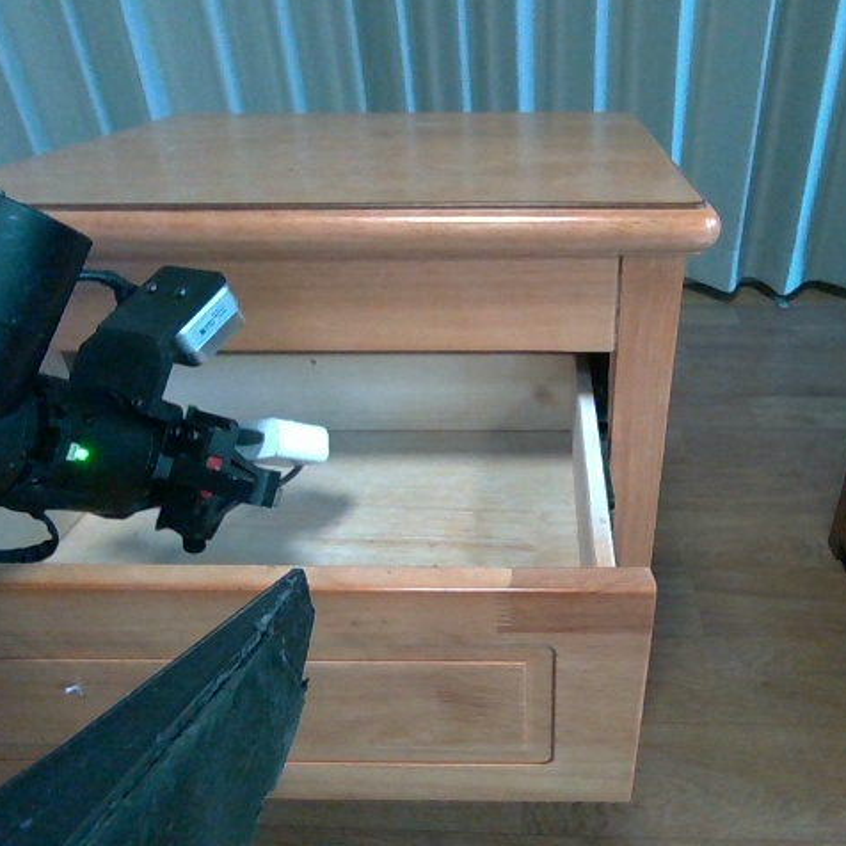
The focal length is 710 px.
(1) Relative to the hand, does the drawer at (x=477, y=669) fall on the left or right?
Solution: left
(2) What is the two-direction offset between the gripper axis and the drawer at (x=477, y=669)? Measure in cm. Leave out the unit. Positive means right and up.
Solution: -3.1, -16.3
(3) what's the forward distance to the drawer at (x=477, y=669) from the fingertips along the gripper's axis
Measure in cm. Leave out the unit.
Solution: 12.7
